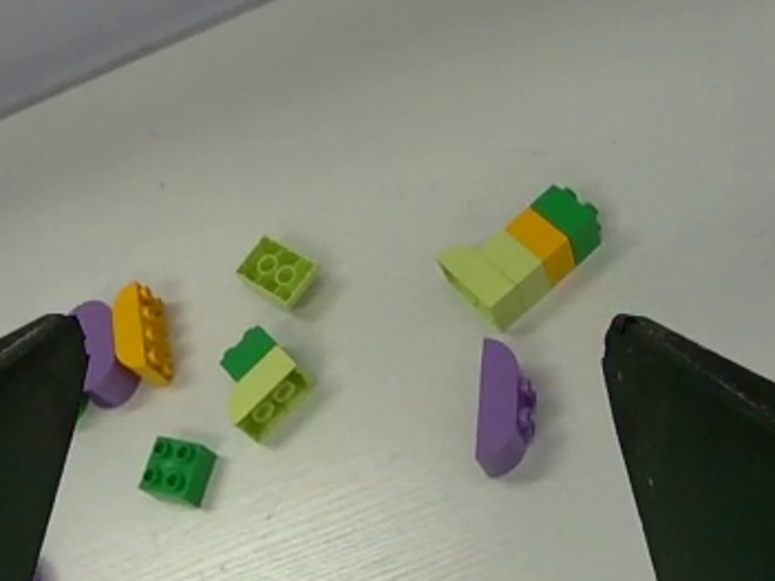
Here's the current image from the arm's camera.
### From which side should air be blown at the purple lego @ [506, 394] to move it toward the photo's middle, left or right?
right

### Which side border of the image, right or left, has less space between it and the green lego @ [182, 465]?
left

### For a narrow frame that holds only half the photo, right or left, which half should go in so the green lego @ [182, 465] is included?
left

